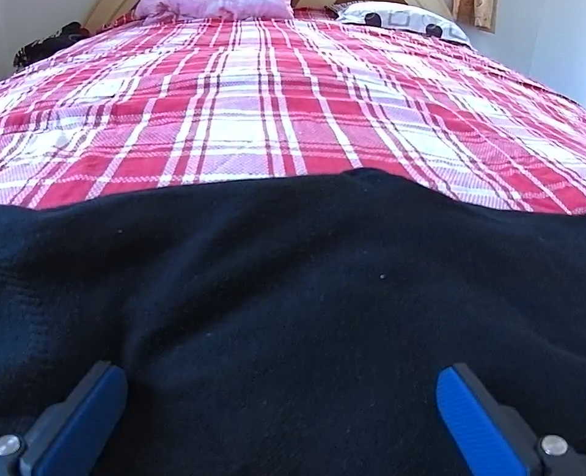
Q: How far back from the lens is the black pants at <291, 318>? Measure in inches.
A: 4.9in
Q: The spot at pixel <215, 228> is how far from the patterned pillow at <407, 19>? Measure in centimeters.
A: 153.2cm
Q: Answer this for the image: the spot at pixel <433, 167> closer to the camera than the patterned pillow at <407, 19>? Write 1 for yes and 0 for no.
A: 1
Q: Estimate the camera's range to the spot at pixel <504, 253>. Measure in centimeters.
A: 15.5cm
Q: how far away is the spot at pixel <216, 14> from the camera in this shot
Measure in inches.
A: 41.4in
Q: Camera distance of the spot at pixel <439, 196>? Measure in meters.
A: 0.179m
